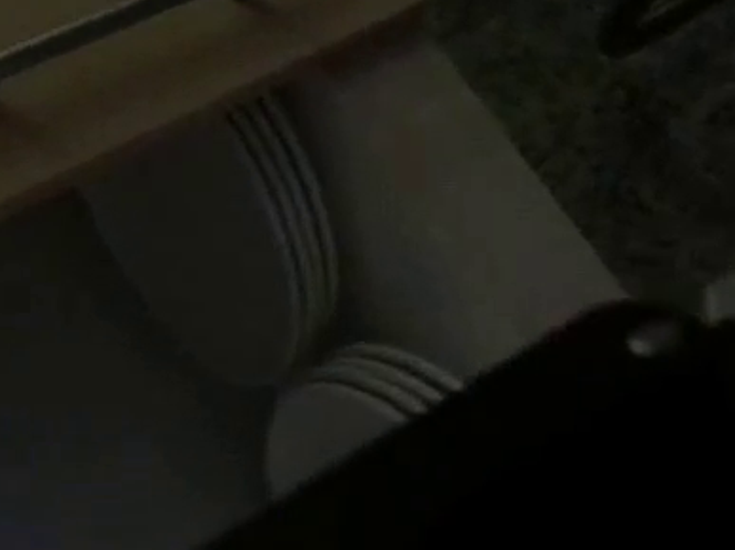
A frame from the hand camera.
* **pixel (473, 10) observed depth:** 1075 mm.
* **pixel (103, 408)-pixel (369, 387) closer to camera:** Pixel (369, 387).
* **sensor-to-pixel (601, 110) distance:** 1073 mm.
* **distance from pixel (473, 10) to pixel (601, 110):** 127 mm.
